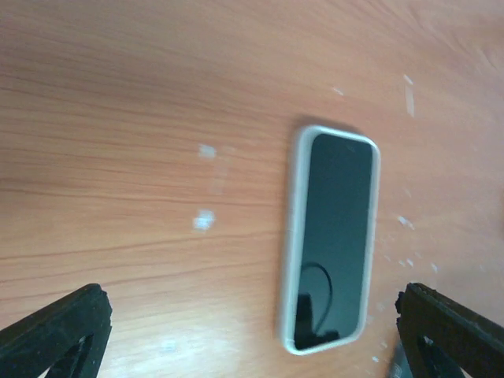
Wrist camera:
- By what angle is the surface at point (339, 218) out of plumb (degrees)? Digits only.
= 89
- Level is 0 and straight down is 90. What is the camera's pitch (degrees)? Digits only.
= 57
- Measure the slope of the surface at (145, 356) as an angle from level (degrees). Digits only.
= 0
